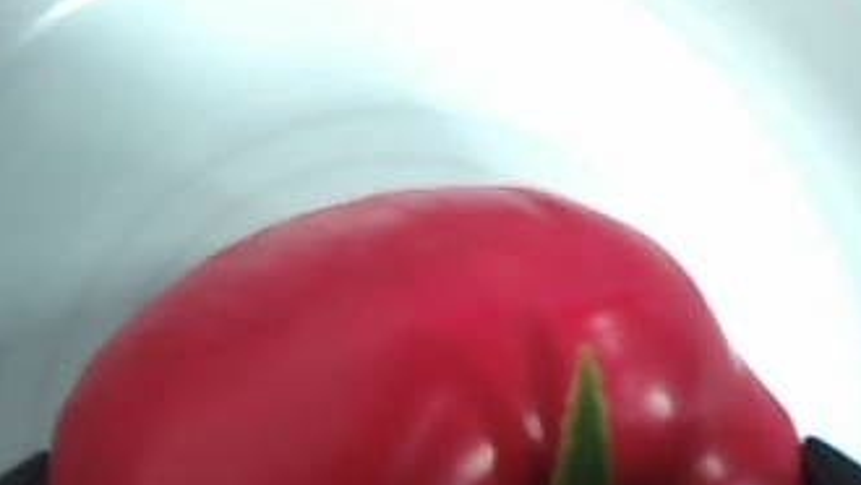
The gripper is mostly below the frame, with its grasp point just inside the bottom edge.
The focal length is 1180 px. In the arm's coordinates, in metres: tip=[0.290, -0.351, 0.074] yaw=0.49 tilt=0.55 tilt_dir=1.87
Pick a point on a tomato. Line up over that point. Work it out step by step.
Tomato: pixel (314, 455)
Spot straight below the gripper: (444, 478)
Error right in the image ≈ -0.014 m
Error up in the image ≈ 0.003 m
Image right, in the arm's axes = (cos(yaw), sin(yaw)) = (cos(0.49), sin(0.49)) = (0.882, 0.471)
Image up, in the arm's axes = (-sin(yaw), cos(yaw)) = (-0.471, 0.882)
Move = error right × image right + error up × image up = -0.014 × (0.882, 0.471) + 0.003 × (-0.471, 0.882) = (-0.014, -0.004) m
Target = tip + move = (0.290, -0.351) + (-0.014, -0.004) = (0.276, -0.355) m
Distance to move = √((-0.014)² + (-0.004)²) = 0.015 m
Already lined up (within 0.02 m)? 0.015 < 0.02, so yes
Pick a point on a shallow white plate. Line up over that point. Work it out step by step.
Shallow white plate: pixel (249, 9)
Spot straight below the gripper: (444, 478)
Error right in the image ≈ -0.023 m
Error up in the image ≈ 0.063 m
Image right, in the arm's axes = (cos(yaw), sin(yaw)) = (cos(0.49), sin(0.49)) = (0.882, 0.471)
Image up, in the arm's axes = (-sin(yaw), cos(yaw)) = (-0.471, 0.882)
Move = error right × image right + error up × image up = -0.023 × (0.882, 0.471) + 0.063 × (-0.471, 0.882) = (-0.050, 0.045) m
Target = tip + move = (0.290, -0.351) + (-0.050, 0.045) = (0.240, -0.306) m
Distance to move = √((-0.050)² + 0.045²) = 0.067 m
Already lined up (within 0.02 m)? 0.067 ≥ 0.02, so no
